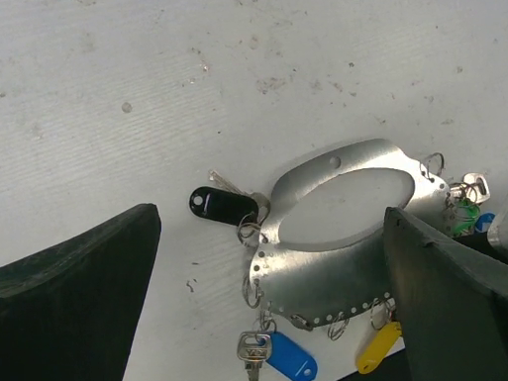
With respect to the yellow-tagged key at (378, 347), does a rightward slide of the gripper in the camera image move it toward it or away from it?
Toward it.
Using only one horizontal arrow key, which one, right or left, walks a crosshair from the yellow-tagged key at (378, 347) onto the blue-tagged key at (291, 360)?
Left.
